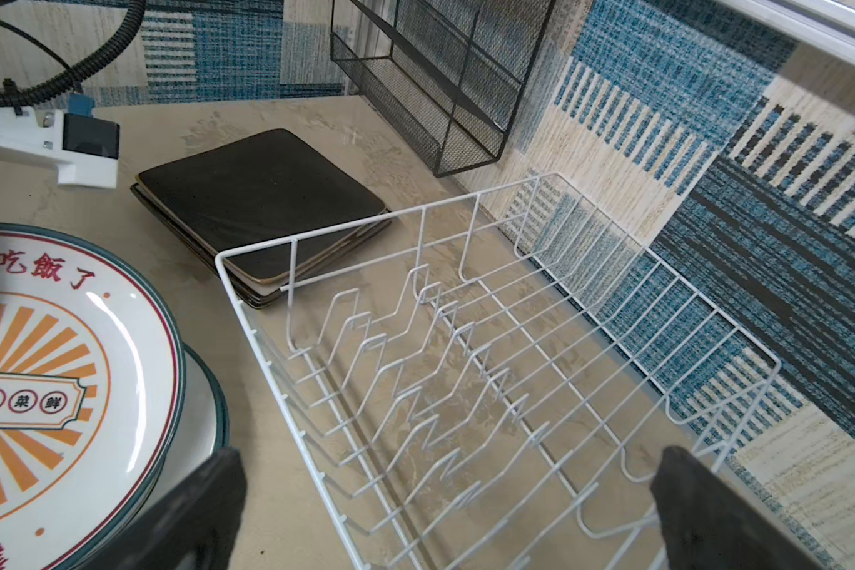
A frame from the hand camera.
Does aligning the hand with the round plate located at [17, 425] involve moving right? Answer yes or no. No
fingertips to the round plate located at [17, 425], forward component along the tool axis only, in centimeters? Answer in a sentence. To be level with the round plate located at [17, 425], the gripper must still advance 11.9 centimetres.
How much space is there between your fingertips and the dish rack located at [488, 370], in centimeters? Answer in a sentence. The dish rack located at [488, 370] sits 38.1 centimetres from the gripper's fingertips.
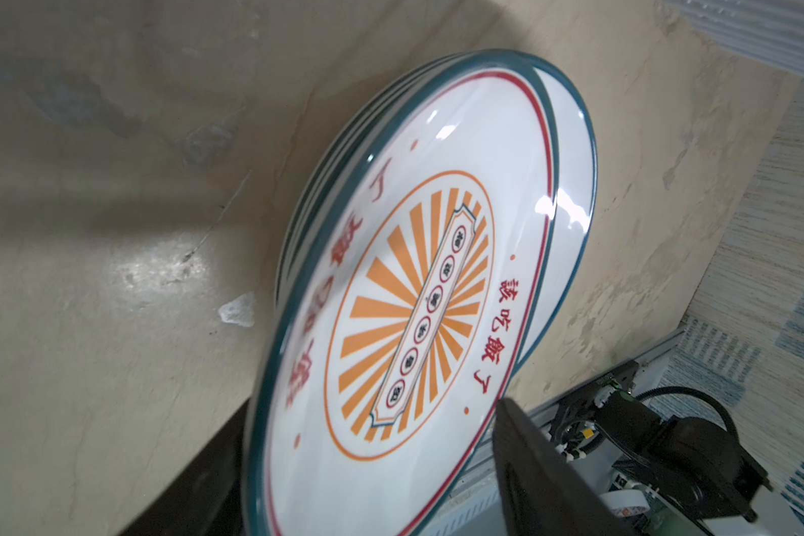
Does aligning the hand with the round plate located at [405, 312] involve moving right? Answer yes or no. Yes
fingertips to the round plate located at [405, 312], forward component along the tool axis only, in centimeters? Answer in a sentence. To be level with the round plate located at [405, 312], the gripper must still advance 5.7 centimetres.
